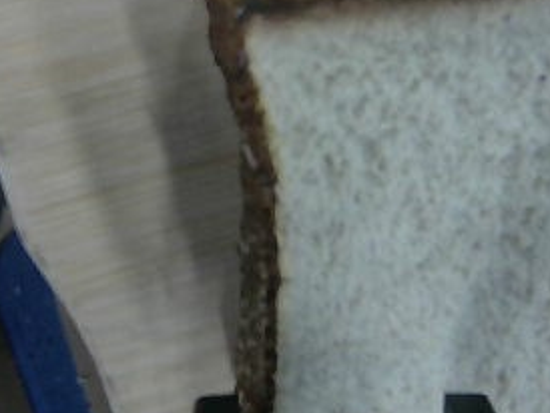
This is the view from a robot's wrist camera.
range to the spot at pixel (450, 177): 0.15 metres
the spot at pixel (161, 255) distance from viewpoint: 0.16 metres
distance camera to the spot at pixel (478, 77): 0.14 metres
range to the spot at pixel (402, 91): 0.14 metres
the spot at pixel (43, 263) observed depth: 0.15 metres
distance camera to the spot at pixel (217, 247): 0.16 metres
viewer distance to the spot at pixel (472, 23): 0.14 metres
